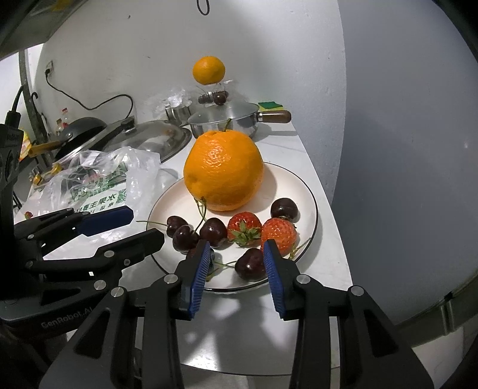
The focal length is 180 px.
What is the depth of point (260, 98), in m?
0.596
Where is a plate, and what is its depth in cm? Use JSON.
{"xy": [281, 182], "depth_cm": 23.2}
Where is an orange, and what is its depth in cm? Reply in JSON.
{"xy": [224, 165], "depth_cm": 17.3}
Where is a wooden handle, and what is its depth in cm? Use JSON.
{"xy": [269, 116], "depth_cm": 36.1}
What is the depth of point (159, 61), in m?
0.516
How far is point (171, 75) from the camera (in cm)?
55.5
